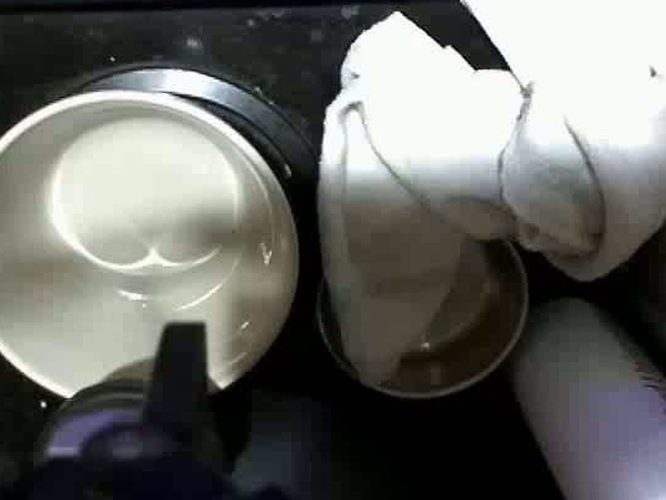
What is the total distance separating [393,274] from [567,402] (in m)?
0.105

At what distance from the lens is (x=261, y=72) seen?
0.467 metres

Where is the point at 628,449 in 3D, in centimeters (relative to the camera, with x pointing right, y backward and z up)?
(12.6, -40.0, -8.6)

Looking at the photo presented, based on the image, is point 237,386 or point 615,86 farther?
point 237,386

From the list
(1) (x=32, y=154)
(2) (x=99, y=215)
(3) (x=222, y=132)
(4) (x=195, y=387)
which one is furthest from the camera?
(2) (x=99, y=215)

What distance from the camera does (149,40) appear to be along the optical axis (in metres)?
0.461

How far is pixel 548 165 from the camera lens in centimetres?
42.6

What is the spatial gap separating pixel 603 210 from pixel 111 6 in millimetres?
261

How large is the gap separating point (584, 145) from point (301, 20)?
15.2 centimetres

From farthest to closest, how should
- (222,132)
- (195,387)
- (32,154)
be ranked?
(32,154), (222,132), (195,387)

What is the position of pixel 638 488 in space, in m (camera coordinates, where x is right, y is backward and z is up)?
(0.125, -0.382, -0.098)

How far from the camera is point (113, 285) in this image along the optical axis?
0.495 metres

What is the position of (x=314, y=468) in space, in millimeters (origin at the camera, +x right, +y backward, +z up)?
(-11, -503, -121)

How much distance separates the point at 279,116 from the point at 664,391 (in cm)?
22.7

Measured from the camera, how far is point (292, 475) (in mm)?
486

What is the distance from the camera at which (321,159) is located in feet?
1.497

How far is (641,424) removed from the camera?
1.340 ft

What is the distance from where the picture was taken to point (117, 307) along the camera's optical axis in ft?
1.609

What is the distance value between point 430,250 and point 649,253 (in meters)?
0.123

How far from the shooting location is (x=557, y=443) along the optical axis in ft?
1.500

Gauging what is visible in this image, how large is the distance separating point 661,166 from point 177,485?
0.374 m

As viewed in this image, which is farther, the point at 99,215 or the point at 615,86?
the point at 99,215

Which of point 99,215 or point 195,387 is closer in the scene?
point 195,387
